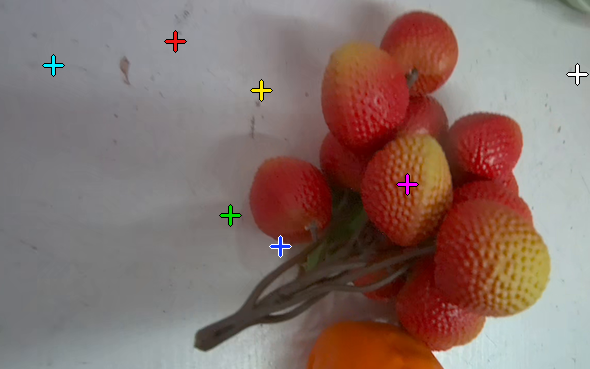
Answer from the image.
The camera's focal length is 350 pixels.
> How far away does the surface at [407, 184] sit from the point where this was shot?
11.9 cm
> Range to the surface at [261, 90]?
18.7 cm
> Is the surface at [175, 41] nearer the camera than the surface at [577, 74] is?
yep
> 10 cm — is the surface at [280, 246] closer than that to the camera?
nope
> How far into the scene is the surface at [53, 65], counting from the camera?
17.3 cm
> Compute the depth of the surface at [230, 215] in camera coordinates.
17.9 cm
